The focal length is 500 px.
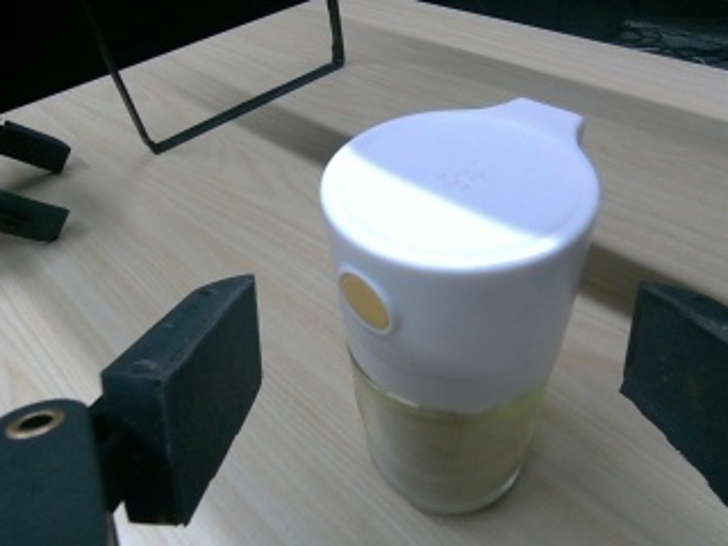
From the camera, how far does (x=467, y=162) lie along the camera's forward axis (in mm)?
116

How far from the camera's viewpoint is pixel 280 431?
0.209 meters

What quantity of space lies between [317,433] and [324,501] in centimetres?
2.8

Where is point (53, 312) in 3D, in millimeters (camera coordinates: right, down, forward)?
(-163, 21, 272)

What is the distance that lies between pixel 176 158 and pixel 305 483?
0.274 m

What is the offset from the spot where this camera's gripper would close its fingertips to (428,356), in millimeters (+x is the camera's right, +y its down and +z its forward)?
(-2, 12, 1)

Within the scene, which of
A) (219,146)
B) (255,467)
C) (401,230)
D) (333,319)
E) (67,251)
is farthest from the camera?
(219,146)

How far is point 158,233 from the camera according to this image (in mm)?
312

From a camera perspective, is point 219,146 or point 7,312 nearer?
point 7,312

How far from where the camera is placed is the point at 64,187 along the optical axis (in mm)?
361

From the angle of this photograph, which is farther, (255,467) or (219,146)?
(219,146)

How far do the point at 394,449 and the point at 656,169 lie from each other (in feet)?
0.877

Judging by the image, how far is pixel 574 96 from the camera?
1.276 feet

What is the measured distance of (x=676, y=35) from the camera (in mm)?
2110

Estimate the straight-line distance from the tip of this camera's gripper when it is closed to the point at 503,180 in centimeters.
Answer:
3.1

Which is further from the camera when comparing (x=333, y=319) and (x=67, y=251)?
(x=67, y=251)

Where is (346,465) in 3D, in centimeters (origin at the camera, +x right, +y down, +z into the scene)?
(-0.6, 7.6, 19.6)

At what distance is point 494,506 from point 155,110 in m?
0.413

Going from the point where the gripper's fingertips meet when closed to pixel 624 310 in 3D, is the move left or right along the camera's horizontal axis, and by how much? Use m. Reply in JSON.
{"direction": "right", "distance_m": 0.111}

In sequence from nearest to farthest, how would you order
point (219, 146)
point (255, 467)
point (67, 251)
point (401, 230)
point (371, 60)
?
point (401, 230)
point (255, 467)
point (67, 251)
point (219, 146)
point (371, 60)

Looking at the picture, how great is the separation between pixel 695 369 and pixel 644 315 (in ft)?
0.047

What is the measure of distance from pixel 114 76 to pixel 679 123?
0.402 metres

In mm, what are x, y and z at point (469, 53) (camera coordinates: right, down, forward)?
(103, -213, 471)

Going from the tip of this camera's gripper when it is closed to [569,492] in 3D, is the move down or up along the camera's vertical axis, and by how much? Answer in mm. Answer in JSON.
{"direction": "down", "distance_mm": 75}

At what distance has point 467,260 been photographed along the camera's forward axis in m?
0.093

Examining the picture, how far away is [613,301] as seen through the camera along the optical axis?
23.8cm

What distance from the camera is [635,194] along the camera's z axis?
29.4cm
